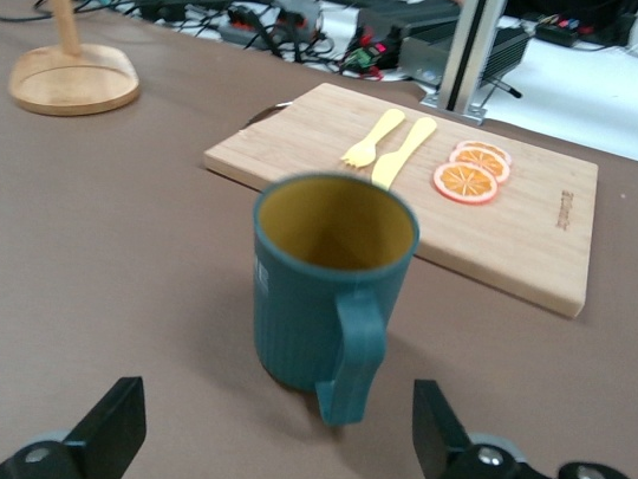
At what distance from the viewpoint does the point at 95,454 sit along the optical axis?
0.12 meters

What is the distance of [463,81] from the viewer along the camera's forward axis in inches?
21.71

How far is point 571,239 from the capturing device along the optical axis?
1.221 feet

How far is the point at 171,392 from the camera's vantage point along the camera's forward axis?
0.25 metres

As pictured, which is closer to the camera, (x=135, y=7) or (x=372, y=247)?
(x=372, y=247)

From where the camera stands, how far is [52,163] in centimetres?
40.8

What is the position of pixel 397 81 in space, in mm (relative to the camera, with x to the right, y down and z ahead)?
(118, -239, 690)

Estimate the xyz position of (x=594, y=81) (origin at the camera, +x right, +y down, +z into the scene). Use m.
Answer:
(0.480, -0.276, 0.799)

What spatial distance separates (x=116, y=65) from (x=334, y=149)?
331mm

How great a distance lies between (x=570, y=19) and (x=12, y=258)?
1.30m

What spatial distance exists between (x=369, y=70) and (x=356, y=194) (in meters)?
0.51

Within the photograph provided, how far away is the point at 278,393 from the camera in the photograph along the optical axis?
25.5 centimetres

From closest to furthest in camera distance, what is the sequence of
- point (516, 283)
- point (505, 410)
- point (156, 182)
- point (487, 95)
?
1. point (505, 410)
2. point (516, 283)
3. point (156, 182)
4. point (487, 95)

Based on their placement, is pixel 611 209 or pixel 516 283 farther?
pixel 611 209

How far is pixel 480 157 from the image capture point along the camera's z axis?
450 mm

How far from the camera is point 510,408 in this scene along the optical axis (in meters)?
0.26

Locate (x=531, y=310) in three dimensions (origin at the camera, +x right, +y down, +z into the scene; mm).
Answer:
(150, 50, 327)

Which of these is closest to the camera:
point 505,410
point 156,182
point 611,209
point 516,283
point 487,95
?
point 505,410

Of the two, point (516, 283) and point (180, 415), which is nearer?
point (180, 415)

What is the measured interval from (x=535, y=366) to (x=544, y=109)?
493mm

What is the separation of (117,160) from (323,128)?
0.21 m

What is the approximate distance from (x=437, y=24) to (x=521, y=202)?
0.49 metres

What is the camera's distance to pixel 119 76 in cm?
55.3
